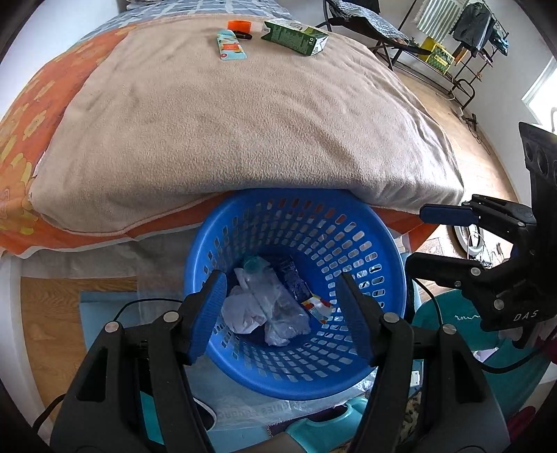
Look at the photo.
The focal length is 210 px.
Between the surface at (362, 285) and the surface at (327, 318), what's closest to the camera? the surface at (362, 285)
Compute the depth difference, the colourful packet at (319, 307) minus the beige blanket at (226, 132). Report lengths in inches. about 7.5 inches
How far from the camera would you say the blue basket at (243, 223) is, in inches? about 11.3 inches
Camera distance of the surface at (179, 105), in inches? about 7.2 inches
Compared with the surface at (272, 237), is the surface at (415, 145) farther from the camera? no
I'd like to know the distance between the beige blanket at (226, 132) and the blue basket at (243, 223). Report lengths in inches. about 5.2 inches
